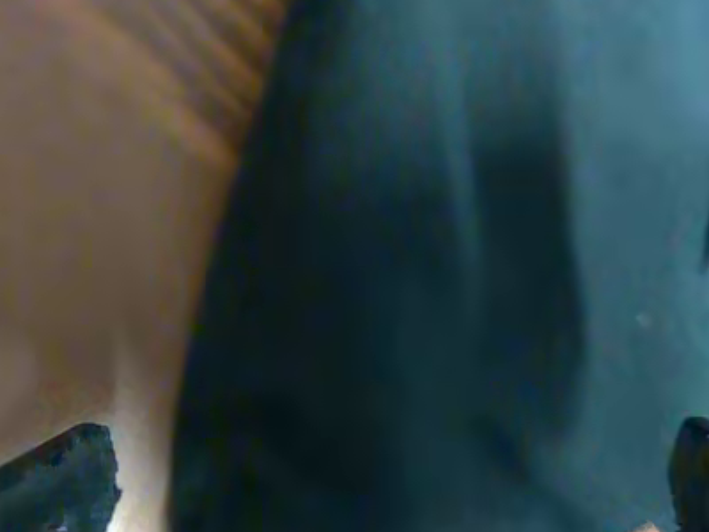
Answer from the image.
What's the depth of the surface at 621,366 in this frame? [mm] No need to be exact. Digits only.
207
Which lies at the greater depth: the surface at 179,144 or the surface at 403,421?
surface at 403,421
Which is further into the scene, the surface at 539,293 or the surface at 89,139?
surface at 539,293
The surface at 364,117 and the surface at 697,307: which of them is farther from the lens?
surface at 697,307
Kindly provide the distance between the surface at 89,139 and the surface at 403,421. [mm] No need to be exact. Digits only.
100
